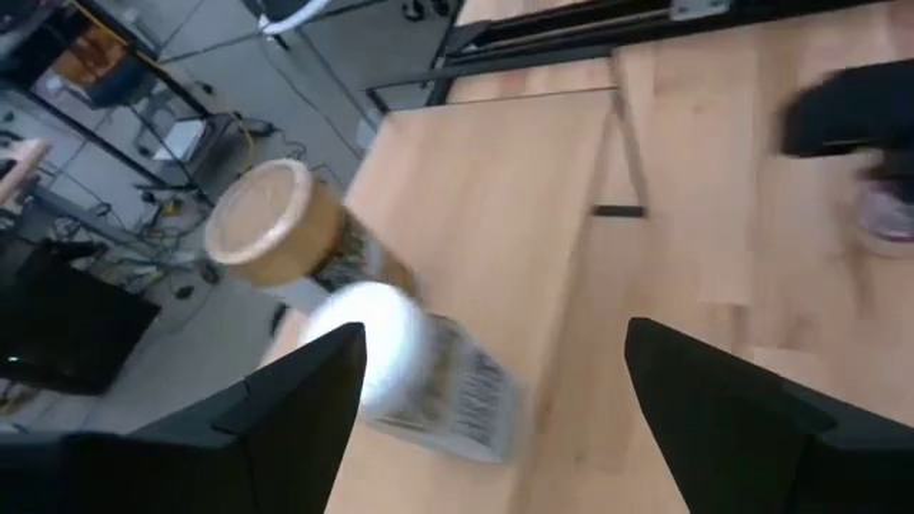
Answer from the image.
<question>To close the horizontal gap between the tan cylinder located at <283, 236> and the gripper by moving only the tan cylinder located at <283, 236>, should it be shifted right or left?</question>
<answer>Right</answer>
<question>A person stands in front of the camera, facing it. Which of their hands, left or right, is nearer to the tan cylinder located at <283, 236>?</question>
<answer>Right</answer>
